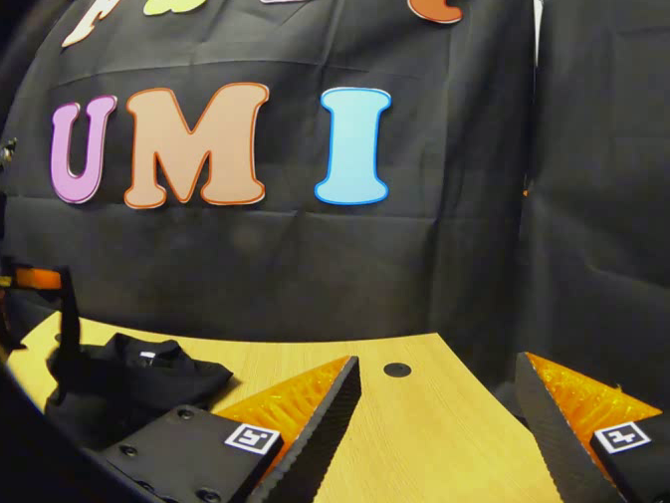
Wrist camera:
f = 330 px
- Which sits in front relative to the camera, the surface at x=410, y=404 or the surface at x=493, y=371?
= surface at x=410, y=404
- Which sits in front relative to the camera, the surface at x=512, y=453 or the surface at x=601, y=17?
= surface at x=512, y=453
- Work out how far the surface at x=224, y=354 is from the camera's viewpoint. [inches] Number only.
= 29.1
- distance camera the surface at x=233, y=267
[inches] Number only.
= 30.7
- is the surface at x=246, y=254 closer than 60 in to the camera
= Yes.
- How far from the surface at x=224, y=354 is the surface at x=246, y=254? [inches] Number only.
= 11.0
- How far off is the surface at x=410, y=404 from the surface at x=493, y=371? [inches] Number only.
= 24.4
